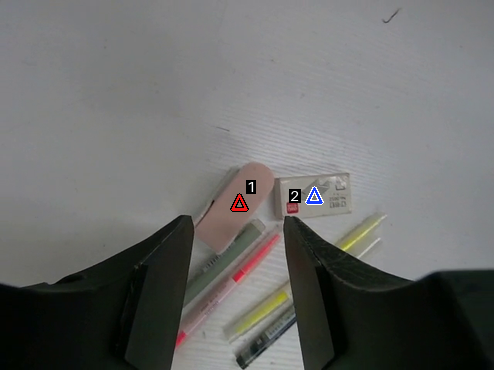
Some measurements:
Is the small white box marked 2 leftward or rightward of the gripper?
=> Right.
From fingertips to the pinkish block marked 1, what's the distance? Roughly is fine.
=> About 4 centimetres.
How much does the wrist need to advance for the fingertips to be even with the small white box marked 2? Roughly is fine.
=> About 5 centimetres.
